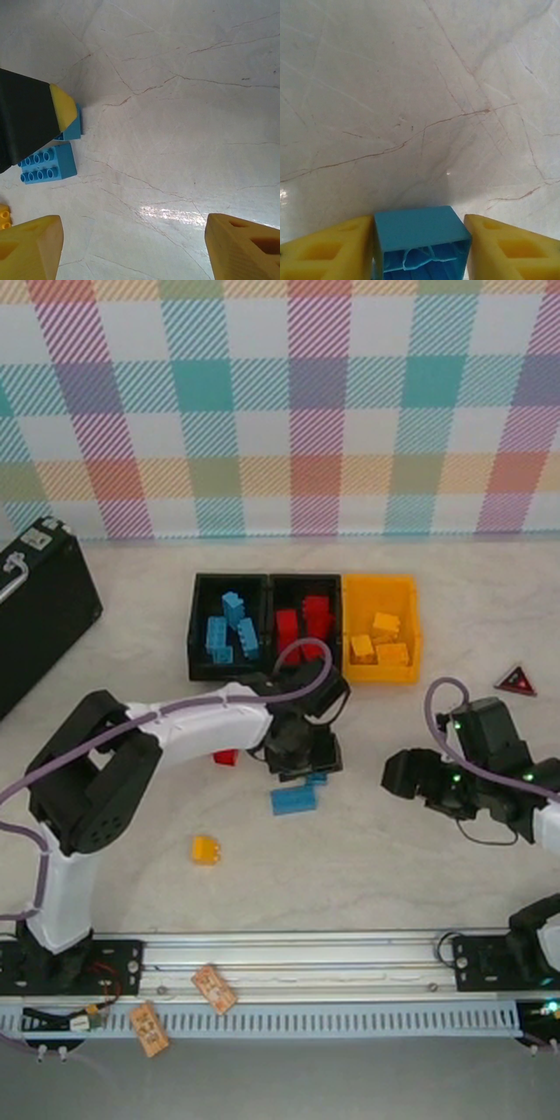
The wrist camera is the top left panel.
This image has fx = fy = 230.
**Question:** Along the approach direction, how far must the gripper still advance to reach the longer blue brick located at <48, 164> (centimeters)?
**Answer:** 11.5 centimeters

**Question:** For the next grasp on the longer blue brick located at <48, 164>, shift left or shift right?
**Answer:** left

